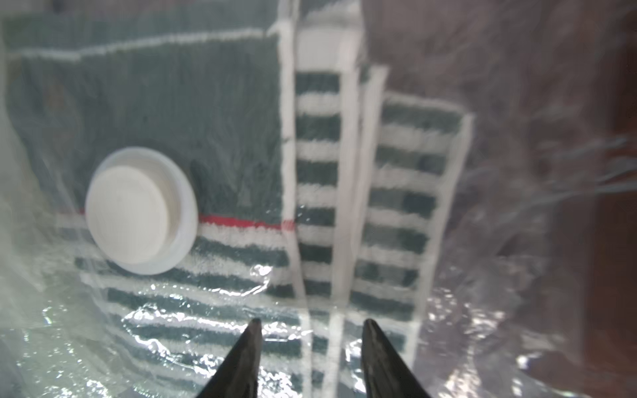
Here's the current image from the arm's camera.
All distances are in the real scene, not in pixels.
the spot at pixel (360, 355) distance from the spot at pixel (406, 236): 2.8 inches
far object the spot at pixel (510, 23) vs the spot at pixel (360, 355): the spot at pixel (360, 355)
the spot at pixel (531, 29) camera depth: 3.2 inches
the spot at pixel (205, 322) depth from viewpoint: 4.5 inches
the spot at pixel (336, 322) depth (from camera): 5.0 inches
depth of the spot at pixel (406, 236): 4.2 inches
